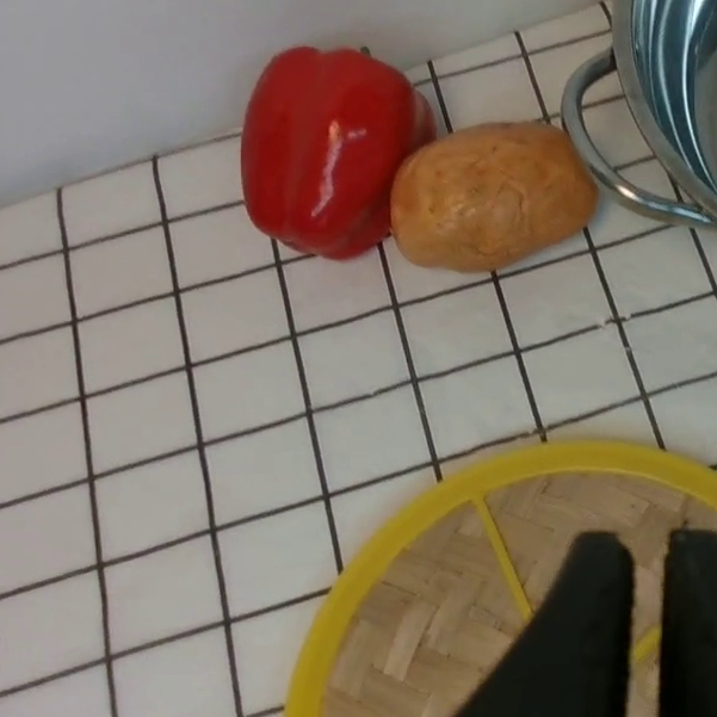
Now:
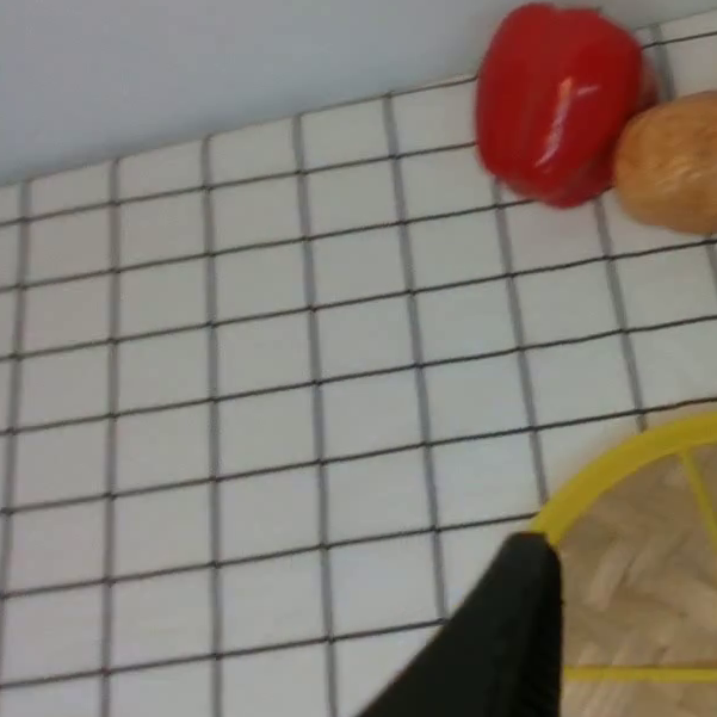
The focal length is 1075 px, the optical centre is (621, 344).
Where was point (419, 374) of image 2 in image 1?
[201, 454]
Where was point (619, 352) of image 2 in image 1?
[412, 403]
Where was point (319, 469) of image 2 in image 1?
[98, 573]
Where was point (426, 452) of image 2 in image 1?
[213, 539]
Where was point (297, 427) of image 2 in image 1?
[74, 530]
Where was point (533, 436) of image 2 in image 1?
[326, 504]
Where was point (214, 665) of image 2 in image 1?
out of view
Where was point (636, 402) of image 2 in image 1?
[431, 453]
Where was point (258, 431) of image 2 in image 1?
[29, 540]
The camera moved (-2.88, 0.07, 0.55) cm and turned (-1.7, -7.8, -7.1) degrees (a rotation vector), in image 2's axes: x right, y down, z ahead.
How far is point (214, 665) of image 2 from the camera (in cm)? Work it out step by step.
In image 1: out of view, so can't triangulate
Depth: about 44.4 cm
